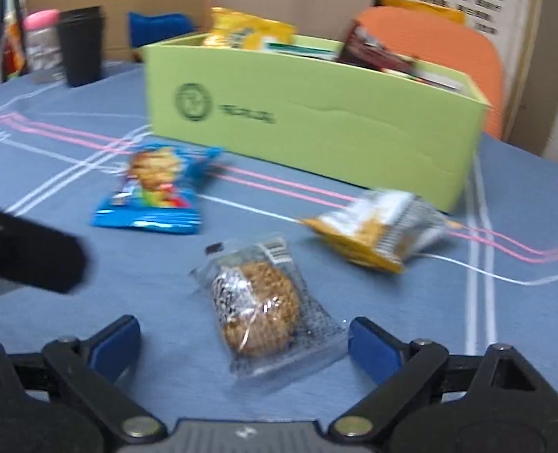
The straight-line distance between the surface at <319, 20> and the surface at <360, 343> is 87.3 cm.
Looking through the camera, the surface at <410, 162> is about 25.2 cm away.
From the surface at <410, 162> to the surface at <72, 394> it is 25.1 cm.
The distance from the camera to the surface at <72, 394> comes out to 6.1 cm.
From where the picture was taken, the surface at <303, 315> is about 14.7 cm away.
